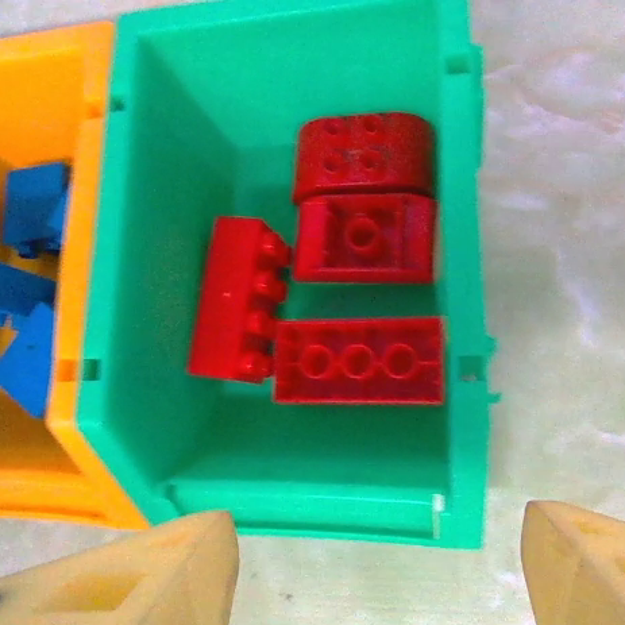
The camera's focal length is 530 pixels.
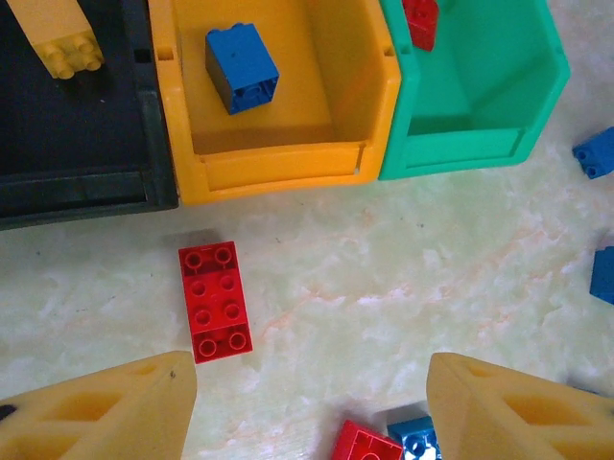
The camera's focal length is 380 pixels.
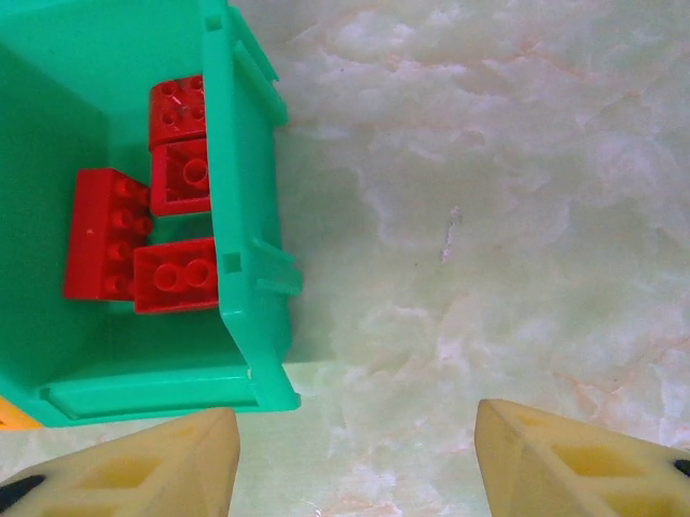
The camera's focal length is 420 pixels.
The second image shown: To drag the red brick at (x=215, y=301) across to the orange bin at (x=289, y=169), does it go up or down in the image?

up

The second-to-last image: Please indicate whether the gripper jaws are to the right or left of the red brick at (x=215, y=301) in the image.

right

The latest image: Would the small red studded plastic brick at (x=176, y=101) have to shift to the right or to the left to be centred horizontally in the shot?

right

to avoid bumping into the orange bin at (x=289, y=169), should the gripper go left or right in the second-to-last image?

right

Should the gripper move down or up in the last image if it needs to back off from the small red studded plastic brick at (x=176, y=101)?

down

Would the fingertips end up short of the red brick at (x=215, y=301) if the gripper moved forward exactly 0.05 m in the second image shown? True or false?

true

